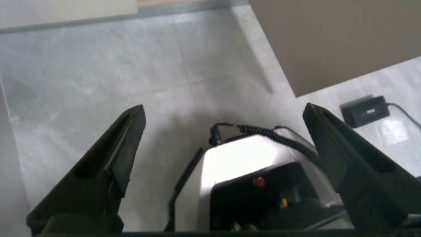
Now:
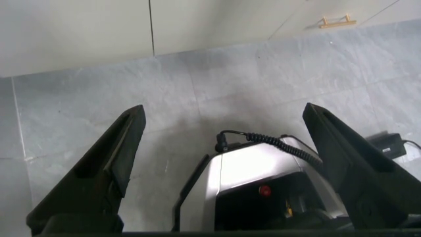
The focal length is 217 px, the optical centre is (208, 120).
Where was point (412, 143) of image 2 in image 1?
[396, 105]
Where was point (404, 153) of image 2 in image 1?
[388, 114]
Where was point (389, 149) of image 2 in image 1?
[373, 110]
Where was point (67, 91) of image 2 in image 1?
[52, 52]
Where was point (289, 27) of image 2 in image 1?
out of view
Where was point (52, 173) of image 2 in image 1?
[40, 134]
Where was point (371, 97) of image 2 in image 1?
hidden
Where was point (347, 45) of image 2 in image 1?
hidden
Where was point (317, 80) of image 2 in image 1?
hidden
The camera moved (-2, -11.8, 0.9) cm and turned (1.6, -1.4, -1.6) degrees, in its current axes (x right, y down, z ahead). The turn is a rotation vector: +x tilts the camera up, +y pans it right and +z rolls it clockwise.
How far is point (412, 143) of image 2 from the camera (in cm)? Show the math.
Same point in image 1: (396, 105)
Lens distortion: too large to triangulate
Depth by eye ≈ 97.6 cm
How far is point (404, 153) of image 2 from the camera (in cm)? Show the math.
Same point in image 1: (388, 114)
Lens distortion: too large to triangulate
Depth by eye ≈ 89.5 cm
